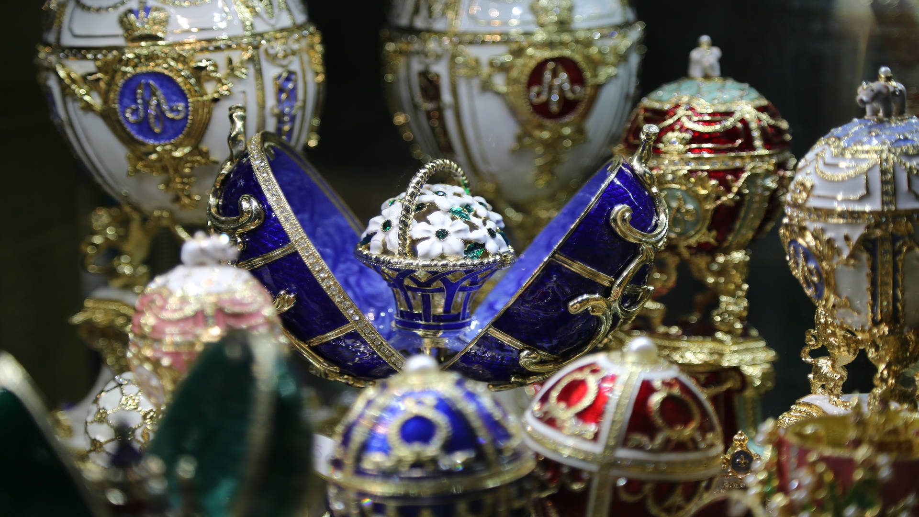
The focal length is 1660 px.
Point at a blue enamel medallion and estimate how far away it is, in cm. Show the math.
Position in the image: (152, 107)
Edge pixels: (128, 77), (178, 136)
Size in the image = sqrt((178 - 128)^2 + (136 - 77)^2) = 77 px
True size: about 2.1 cm
Distance from the camera = focal length * true size / size in the image = 1660 * 2.1 / 77 = 45.3 cm
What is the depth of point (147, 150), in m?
0.45
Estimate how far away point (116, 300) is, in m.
0.47
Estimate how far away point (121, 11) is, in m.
0.44
